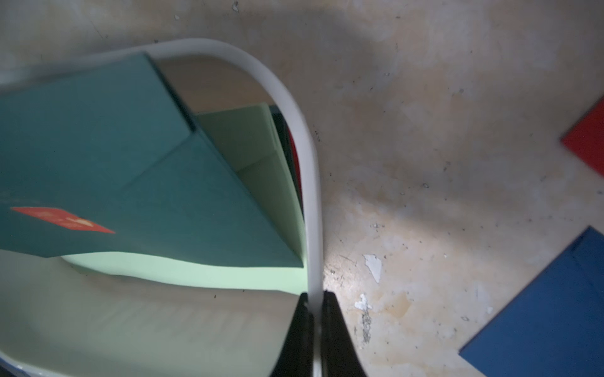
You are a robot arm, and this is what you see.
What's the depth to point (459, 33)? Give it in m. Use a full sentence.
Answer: Relative to the camera, point (459, 33) sits at a depth of 0.122 metres.
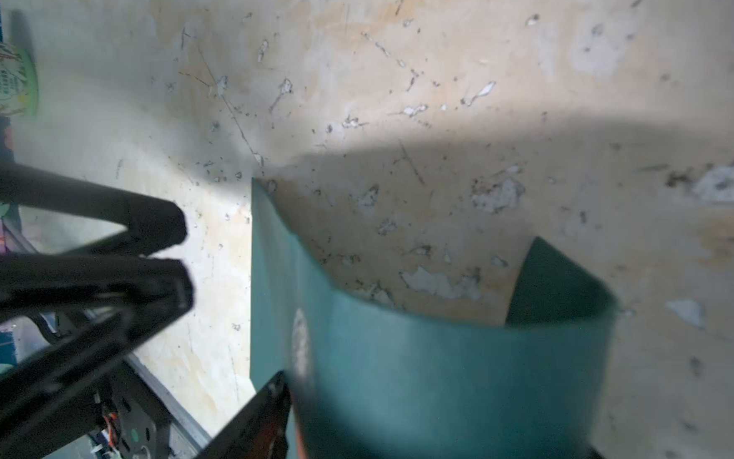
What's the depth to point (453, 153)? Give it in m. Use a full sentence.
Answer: Relative to the camera, point (453, 153) sits at a depth of 0.086 metres.
